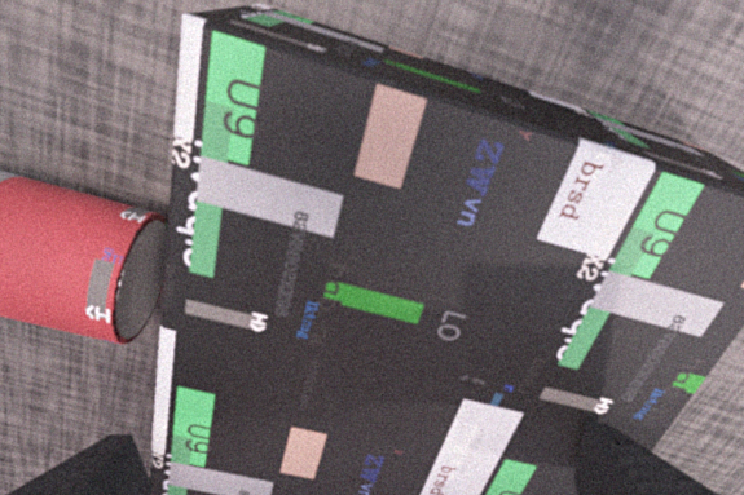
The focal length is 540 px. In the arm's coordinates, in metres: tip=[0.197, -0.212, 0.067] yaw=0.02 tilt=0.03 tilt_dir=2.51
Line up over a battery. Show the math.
Battery: pixel (74, 260)
Spot straight below the gripper: (362, 445)
Gap right in the image ≈ -0.060 m
Gap up in the image ≈ 0.037 m
Image right, in the arm's axes = (cos(yaw), sin(yaw)) = (cos(0.02), sin(0.02)) = (1.000, 0.020)
Image up, in the arm's axes = (-sin(yaw), cos(yaw)) = (-0.020, 1.000)
Move = gap right · image right + gap up · image up = -0.060 · (1.000, 0.020) + 0.037 · (-0.020, 1.000) = (-0.061, 0.036) m
Target = tip + move = (0.197, -0.212) + (-0.061, 0.036) = (0.136, -0.176) m
Distance to move = √((-0.061)² + 0.036²) = 0.071 m
Already lined up (within 0.02 m)? 0.071 ≥ 0.02, so no
